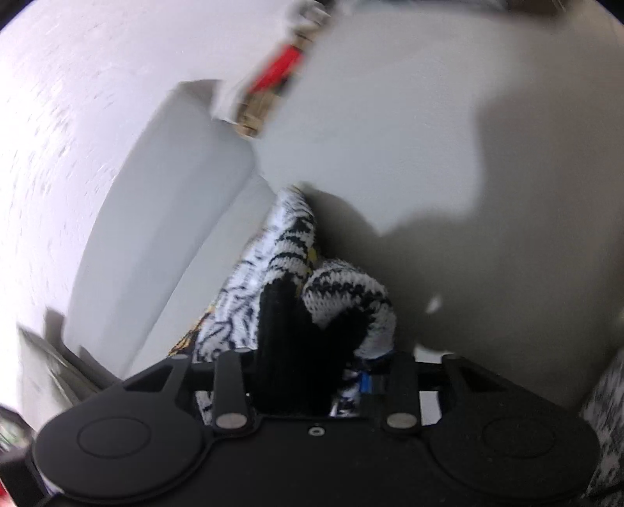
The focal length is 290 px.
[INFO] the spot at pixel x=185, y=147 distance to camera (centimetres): 51
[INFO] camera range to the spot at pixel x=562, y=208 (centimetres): 10
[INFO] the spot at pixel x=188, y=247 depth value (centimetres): 60
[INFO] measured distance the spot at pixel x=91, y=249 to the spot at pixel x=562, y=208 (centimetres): 83
